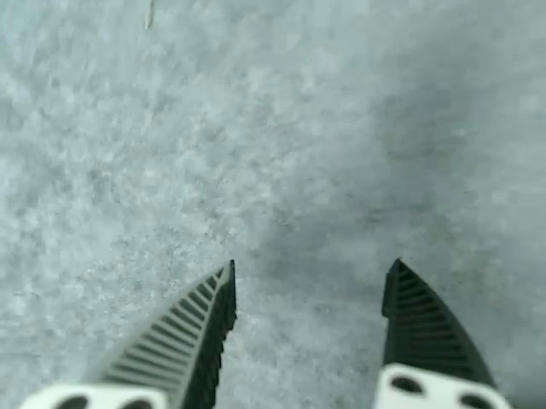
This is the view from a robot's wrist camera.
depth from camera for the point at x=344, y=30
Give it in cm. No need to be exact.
16 cm
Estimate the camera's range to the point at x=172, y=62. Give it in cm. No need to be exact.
16 cm
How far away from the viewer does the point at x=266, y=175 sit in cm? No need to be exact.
16 cm
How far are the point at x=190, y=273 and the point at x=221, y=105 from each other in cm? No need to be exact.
7 cm
